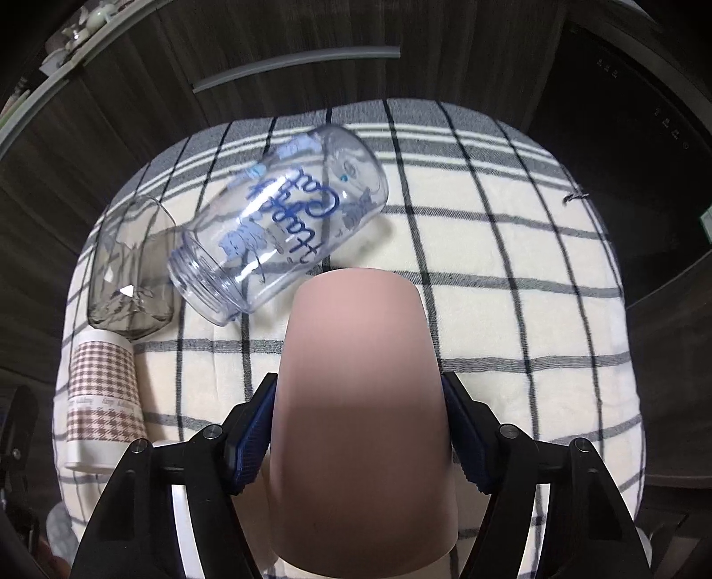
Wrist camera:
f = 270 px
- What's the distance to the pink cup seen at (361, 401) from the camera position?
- 78 mm
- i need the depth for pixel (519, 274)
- 166 mm
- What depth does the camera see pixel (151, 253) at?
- 161 mm
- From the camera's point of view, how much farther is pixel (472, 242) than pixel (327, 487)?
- 111 mm
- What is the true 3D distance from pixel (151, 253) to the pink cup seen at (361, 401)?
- 192 mm
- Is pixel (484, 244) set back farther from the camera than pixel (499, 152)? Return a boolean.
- False
